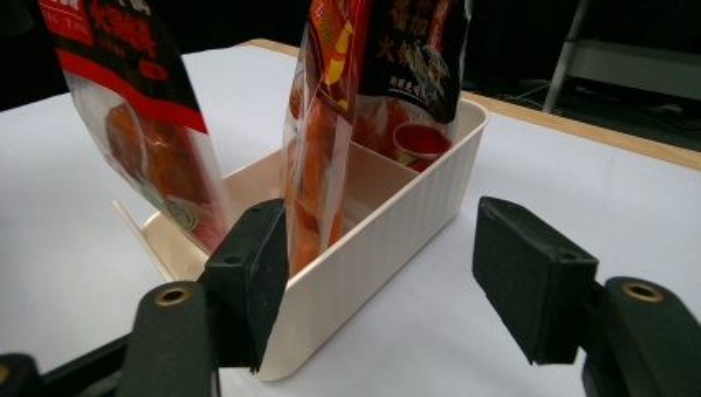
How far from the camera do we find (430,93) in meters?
0.228

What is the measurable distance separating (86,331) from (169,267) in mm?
64

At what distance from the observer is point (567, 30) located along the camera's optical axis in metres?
1.749

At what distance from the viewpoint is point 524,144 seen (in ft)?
1.285

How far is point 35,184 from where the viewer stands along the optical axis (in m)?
0.375

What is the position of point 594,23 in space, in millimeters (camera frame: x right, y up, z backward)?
(1050, 749, -1530)

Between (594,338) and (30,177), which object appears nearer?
(594,338)

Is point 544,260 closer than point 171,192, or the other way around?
point 544,260

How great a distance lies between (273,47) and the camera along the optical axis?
0.695 m

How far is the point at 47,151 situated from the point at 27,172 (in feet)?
0.140

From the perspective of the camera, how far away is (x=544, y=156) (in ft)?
1.229

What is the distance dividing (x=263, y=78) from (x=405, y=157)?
15.18 inches

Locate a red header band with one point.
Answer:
(151, 106)

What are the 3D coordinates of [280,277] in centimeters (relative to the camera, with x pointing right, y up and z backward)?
(-1.8, -2.0, -9.2)

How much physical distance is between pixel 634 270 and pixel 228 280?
30.5 centimetres

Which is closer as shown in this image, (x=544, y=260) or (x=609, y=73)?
(x=544, y=260)

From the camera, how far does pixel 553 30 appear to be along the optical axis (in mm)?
1769

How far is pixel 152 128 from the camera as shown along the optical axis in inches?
5.14
